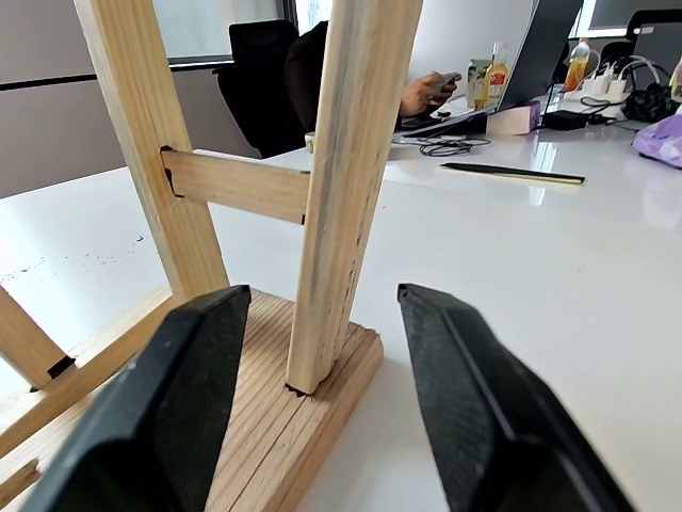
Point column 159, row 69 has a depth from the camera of 189mm.
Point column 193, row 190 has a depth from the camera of 193mm.
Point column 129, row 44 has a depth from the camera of 175mm.
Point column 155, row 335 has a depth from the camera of 68mm.
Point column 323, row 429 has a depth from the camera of 172mm.
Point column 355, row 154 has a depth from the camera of 119mm.
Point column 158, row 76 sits 189mm from the camera.
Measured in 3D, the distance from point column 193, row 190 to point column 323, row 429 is 155mm.
